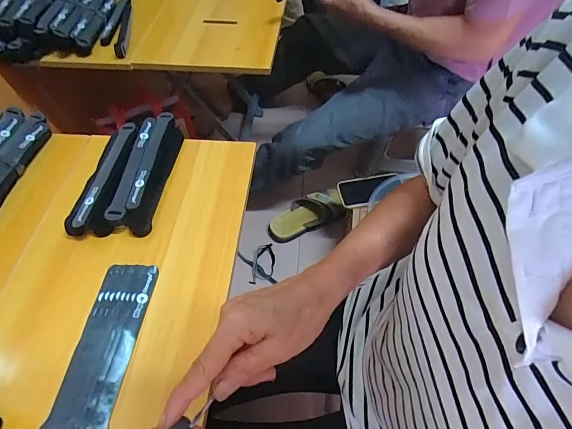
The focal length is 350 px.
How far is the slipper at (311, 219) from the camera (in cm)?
105.6
